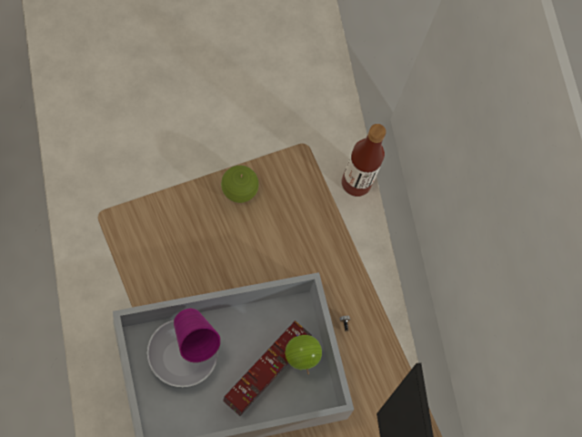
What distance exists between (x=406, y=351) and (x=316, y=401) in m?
0.198

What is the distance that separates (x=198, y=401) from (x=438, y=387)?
1166 mm

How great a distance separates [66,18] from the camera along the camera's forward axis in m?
2.525

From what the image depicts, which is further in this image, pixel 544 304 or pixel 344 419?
pixel 544 304

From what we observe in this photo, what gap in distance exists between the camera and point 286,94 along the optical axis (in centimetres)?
252.0

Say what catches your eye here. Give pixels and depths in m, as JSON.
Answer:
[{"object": "box", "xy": [262, 371], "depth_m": 2.260}]

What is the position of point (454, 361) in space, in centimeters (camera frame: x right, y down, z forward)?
(42.1, 36.9, 324.8)

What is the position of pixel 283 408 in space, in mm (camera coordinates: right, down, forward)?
(-14, 343, 2278)

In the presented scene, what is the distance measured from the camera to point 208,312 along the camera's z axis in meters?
2.328

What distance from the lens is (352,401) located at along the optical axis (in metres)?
2.301

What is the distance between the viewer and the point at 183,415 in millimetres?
2251

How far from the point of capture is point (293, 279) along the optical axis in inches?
90.37

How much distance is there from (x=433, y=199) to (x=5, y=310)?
44.59 inches

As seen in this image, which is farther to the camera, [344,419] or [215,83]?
[215,83]

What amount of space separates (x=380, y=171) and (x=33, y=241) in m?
0.963

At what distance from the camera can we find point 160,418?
7.365 ft

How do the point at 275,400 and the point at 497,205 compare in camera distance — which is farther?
the point at 497,205

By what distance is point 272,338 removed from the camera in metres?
2.324
